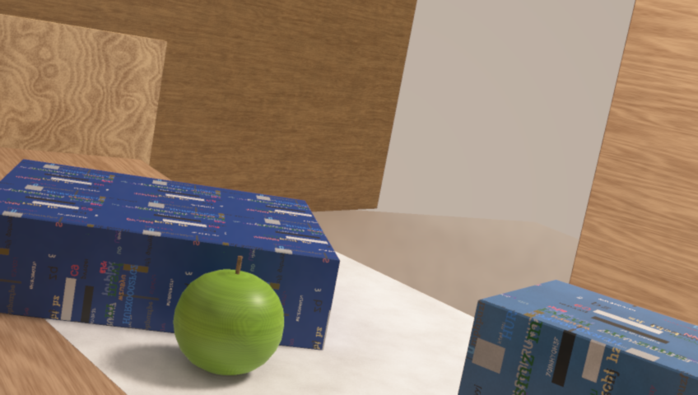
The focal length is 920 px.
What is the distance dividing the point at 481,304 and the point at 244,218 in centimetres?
26.0

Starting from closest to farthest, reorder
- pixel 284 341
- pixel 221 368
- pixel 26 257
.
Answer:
pixel 221 368
pixel 26 257
pixel 284 341

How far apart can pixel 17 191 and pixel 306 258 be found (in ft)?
0.639

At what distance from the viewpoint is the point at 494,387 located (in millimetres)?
416

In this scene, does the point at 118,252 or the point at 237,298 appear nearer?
the point at 237,298

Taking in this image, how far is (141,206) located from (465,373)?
0.282 meters

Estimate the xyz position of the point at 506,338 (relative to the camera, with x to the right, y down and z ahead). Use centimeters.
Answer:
(7.1, 6.3, 41.2)

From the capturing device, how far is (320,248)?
59.5 centimetres

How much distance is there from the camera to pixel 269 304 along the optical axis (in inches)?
19.91

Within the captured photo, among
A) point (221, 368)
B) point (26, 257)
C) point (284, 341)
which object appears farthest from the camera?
point (284, 341)

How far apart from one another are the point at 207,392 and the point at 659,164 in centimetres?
131.9

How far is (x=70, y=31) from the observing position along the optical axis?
3.484ft

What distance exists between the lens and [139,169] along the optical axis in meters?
1.079

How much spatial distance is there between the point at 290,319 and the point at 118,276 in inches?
4.32

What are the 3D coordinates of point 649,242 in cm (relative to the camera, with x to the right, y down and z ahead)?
(54.2, 8.1, 165.2)

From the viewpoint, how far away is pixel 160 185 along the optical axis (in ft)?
2.291

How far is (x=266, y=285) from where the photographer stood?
20.34 inches

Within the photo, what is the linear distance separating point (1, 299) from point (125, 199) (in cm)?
11.6

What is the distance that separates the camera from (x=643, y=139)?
5.431 feet

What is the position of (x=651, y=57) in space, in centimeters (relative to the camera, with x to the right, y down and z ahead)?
(54.2, -25.1, 164.3)

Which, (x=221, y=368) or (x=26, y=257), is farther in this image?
(x=26, y=257)

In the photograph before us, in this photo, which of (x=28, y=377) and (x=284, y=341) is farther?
(x=284, y=341)

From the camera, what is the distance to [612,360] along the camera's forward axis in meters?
0.383
